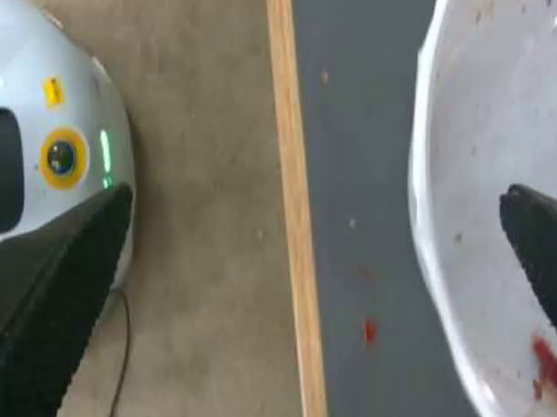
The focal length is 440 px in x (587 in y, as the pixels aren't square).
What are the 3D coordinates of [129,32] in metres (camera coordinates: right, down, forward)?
(-0.360, -0.320, 1.058)

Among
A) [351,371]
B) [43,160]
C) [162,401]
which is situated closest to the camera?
[351,371]

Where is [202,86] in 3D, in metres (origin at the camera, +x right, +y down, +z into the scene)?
(-0.189, -0.229, 1.093)

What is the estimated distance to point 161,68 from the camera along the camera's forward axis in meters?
1.096

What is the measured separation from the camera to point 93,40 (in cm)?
105.2

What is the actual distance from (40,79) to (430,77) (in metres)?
0.797

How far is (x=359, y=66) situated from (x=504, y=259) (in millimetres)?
121

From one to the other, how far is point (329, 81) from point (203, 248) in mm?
858

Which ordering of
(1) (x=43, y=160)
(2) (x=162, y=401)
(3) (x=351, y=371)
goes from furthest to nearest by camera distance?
(2) (x=162, y=401) > (1) (x=43, y=160) > (3) (x=351, y=371)

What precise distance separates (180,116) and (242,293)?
1.190ft

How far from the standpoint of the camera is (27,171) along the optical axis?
768 millimetres

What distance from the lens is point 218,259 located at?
1084 millimetres

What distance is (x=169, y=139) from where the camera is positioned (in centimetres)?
109.6

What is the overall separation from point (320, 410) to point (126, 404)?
3.062 ft

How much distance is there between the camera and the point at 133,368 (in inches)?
42.07

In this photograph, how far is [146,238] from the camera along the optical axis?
3.552ft

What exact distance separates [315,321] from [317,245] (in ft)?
0.111

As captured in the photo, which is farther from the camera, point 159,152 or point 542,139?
point 159,152

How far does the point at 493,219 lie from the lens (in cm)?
26.0

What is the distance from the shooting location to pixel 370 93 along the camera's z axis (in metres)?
0.264

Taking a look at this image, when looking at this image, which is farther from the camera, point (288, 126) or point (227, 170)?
point (227, 170)

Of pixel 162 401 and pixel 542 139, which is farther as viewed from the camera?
pixel 162 401

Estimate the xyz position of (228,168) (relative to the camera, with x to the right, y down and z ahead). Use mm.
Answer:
(-125, -73, 1088)
